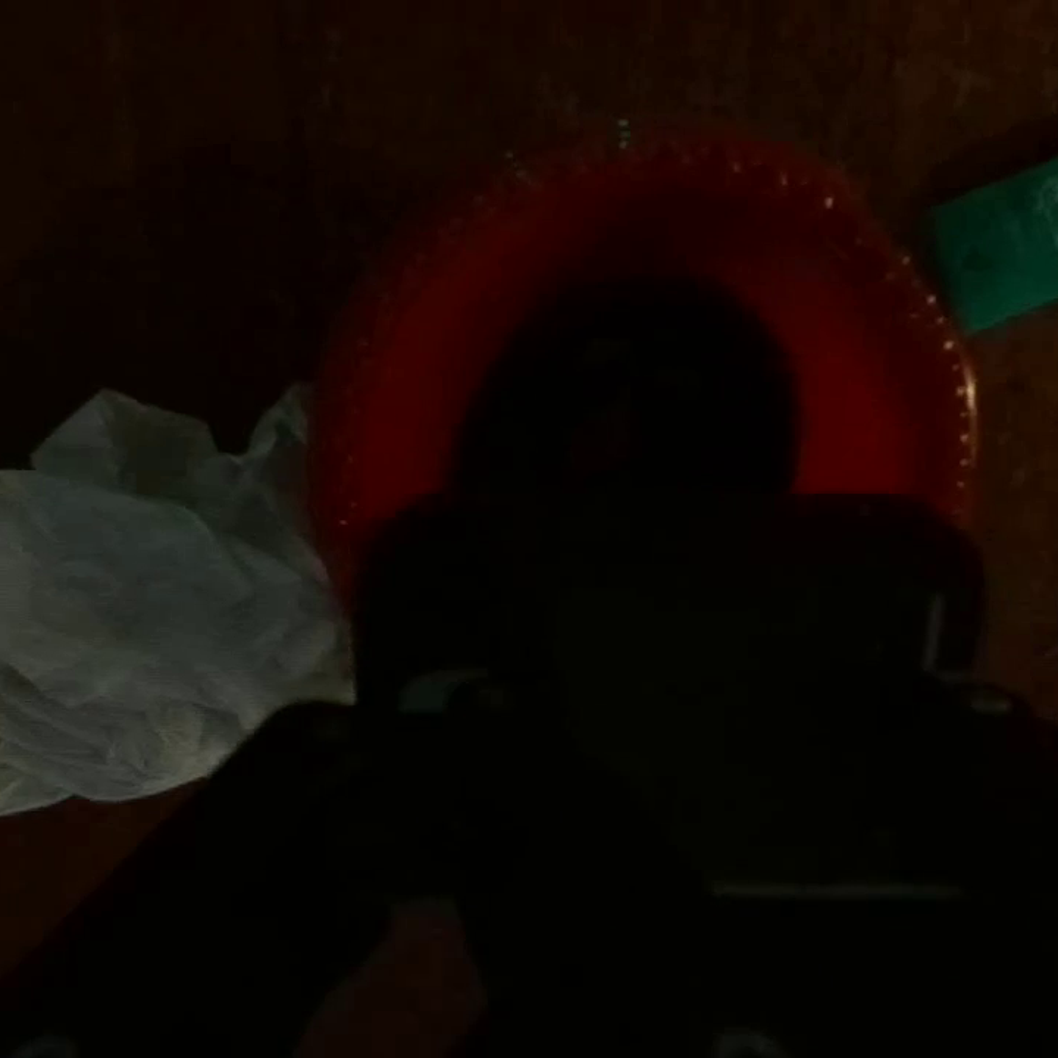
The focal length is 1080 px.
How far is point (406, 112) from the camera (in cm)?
26.4
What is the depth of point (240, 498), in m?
0.281
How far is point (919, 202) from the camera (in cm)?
27.0
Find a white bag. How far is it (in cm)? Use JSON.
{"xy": [103, 614], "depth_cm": 28.6}
